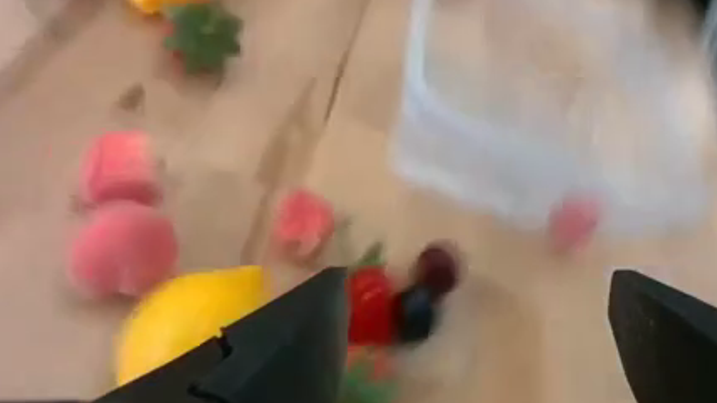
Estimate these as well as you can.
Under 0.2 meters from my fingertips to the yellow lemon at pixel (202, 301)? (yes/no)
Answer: yes
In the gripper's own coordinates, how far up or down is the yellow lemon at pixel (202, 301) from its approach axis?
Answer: down by 0.031 meters
